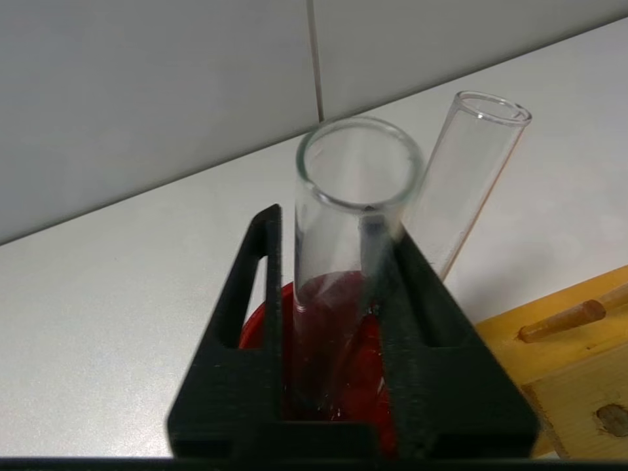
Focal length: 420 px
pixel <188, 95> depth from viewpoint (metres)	0.233
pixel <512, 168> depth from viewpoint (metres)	0.275
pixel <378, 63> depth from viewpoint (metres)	0.266
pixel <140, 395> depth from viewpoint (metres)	0.232
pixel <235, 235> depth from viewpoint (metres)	0.271
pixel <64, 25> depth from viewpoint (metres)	0.173
